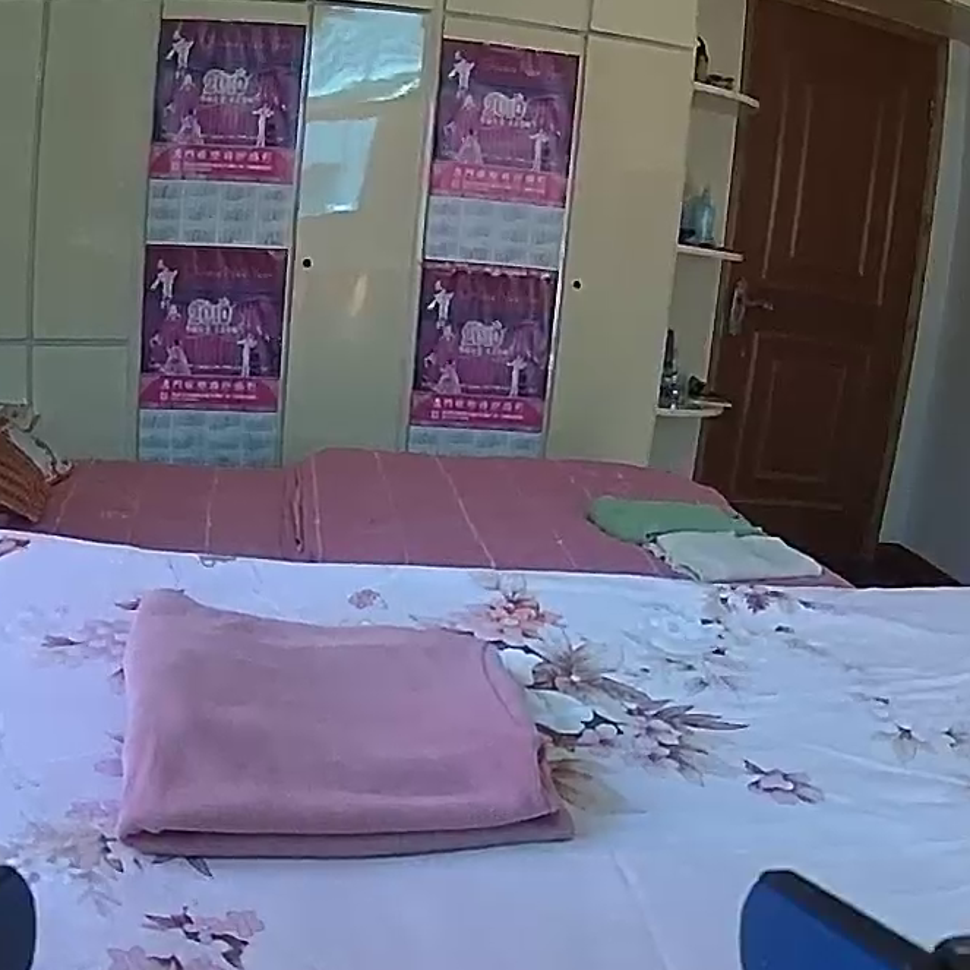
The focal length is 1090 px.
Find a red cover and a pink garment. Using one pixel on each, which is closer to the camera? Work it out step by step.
Red cover: at (422, 506), depth ≈ 206.9 cm
Pink garment: at (326, 726), depth ≈ 63.0 cm
Depths: 63.0 < 206.9
Closer to the camera: pink garment
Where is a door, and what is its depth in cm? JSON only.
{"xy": [831, 272], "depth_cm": 336.5}
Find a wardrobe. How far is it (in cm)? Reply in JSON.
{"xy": [363, 141], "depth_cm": 263.5}
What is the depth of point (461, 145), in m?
2.672
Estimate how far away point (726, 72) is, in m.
3.021
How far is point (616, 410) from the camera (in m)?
3.010
